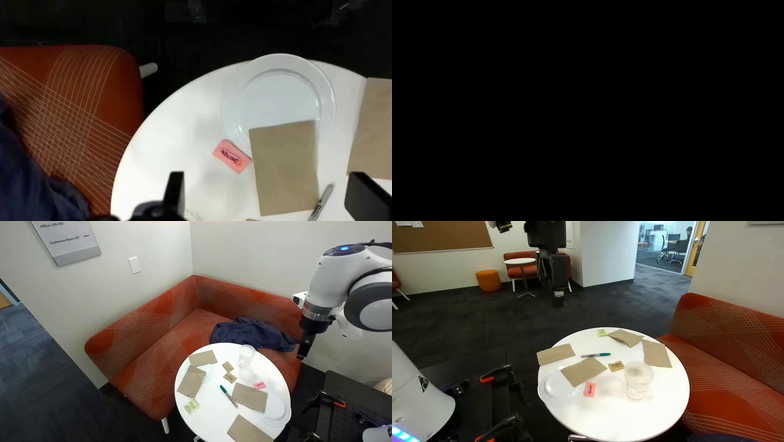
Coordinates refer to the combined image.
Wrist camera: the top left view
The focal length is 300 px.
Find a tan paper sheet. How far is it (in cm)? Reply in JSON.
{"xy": [283, 168], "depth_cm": 51.6}
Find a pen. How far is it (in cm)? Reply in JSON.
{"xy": [314, 216], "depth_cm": 53.1}
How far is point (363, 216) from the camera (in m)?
0.14
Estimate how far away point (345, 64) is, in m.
1.18
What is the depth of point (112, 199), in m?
0.55
